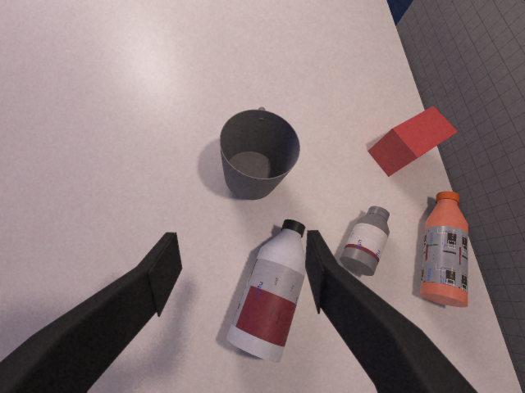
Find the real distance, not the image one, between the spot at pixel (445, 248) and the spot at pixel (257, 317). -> 0.280 m
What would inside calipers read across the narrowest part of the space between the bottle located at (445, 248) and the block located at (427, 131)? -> 0.065 m
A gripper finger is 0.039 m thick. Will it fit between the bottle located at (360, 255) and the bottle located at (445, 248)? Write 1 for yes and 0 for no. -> 1
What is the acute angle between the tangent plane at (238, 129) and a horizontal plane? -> 85°
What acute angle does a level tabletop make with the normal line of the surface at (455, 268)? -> 75°
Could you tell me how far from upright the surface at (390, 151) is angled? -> 0°
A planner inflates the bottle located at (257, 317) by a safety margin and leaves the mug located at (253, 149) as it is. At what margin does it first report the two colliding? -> 0.045 m
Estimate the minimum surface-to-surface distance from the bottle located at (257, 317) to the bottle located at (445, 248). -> 0.172 m
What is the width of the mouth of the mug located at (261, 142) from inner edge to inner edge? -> 0.096 m
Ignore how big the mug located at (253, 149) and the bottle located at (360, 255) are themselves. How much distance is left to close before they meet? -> 0.126 m
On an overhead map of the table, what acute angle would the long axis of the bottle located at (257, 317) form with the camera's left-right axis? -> 69°
